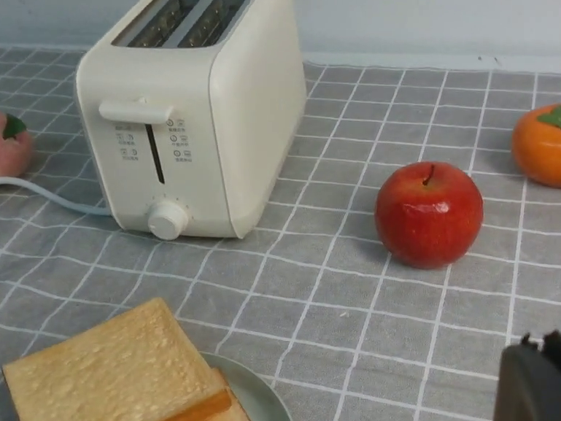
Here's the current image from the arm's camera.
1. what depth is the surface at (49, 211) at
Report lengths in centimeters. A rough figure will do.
64 cm from the camera.
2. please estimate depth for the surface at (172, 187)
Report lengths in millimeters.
The depth is 523 mm.
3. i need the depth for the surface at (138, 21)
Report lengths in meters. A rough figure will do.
Looks like 0.56 m.
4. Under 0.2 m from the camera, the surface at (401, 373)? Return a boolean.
False
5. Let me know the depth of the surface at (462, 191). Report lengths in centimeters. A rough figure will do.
Roughly 48 cm.
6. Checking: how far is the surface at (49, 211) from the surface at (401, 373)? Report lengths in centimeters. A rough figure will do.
About 38 cm.
